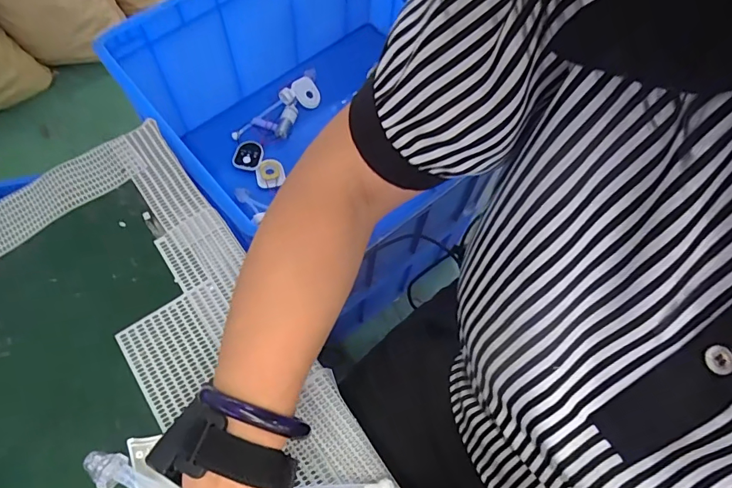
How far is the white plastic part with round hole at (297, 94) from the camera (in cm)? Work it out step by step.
Opposite edges: (278, 94), (320, 94)
Actual span ≈ 7.9 cm
Span in the image = 320 - 278 = 42 px
Focal length ≈ 460 px
Distance = focal length × actual span / span in the image = 460 × 7.9 / 42 = 86.5 cm
